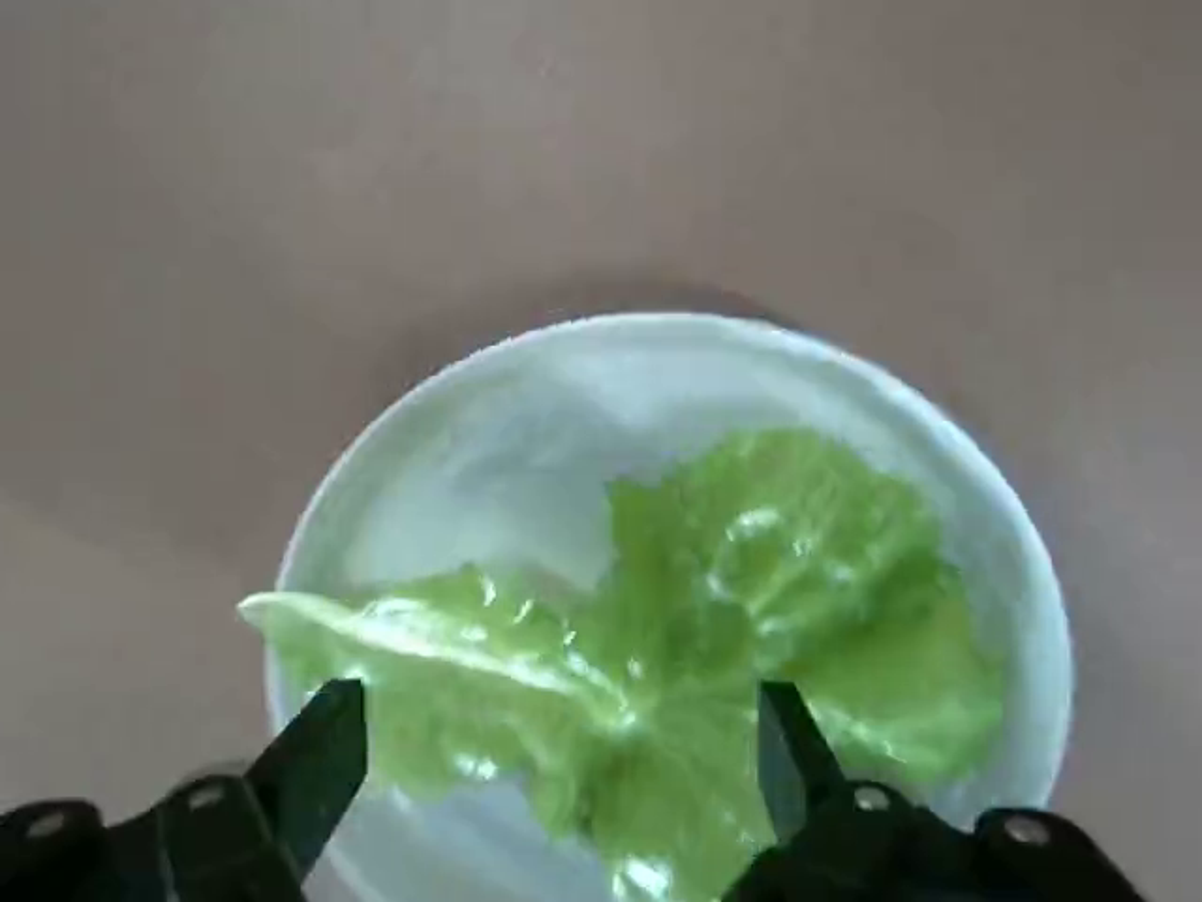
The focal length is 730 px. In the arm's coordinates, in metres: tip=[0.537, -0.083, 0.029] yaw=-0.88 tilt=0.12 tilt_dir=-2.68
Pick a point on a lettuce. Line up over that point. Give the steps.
Lettuce: at (752, 641)
Where the gripper would land: (572, 659)
Gap right in the image ~ 0.042 m
Gap up in the image ~ 0.005 m
Image right, in the arm's axes = (cos(yaw), sin(yaw)) = (cos(-0.88), sin(-0.88)) = (0.637, -0.771)
Image up, in the arm's axes = (-sin(yaw), cos(yaw)) = (0.771, 0.637)
Move = gap right * image right + gap up * image up = 0.042 * (0.637, -0.771) + 0.005 * (0.771, 0.637) = (0.031, -0.029) m
New position = tip + move = (0.537, -0.083) + (0.031, -0.029) = (0.568, -0.112) m
Length of the move = sqrt(0.031**2 + (-0.029)**2) = 0.042 m
Lined up before moving (within 0.02 m)? 0.042 >= 0.02, so no
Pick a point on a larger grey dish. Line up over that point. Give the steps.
Larger grey dish: at (472, 442)
Where the gripper would land: (572, 659)
Gap right in the image ~ -0.022 m
Gap up in the image ~ 0.050 m
Image right, in the arm's axes = (cos(yaw), sin(yaw)) = (cos(-0.88), sin(-0.88)) = (0.637, -0.771)
Image up, in the arm's axes = (-sin(yaw), cos(yaw)) = (0.771, 0.637)
Move = gap right * image right + gap up * image up = -0.022 * (0.637, -0.771) + 0.050 * (0.771, 0.637) = (0.025, 0.049) m
New position = tip + move = (0.537, -0.083) + (0.025, 0.049) = (0.562, -0.034) m
Length of the move = sqrt(0.025**2 + 0.049**2) = 0.055 m
Lined up before moving (within 0.02 m)? 0.055 >= 0.02, so no
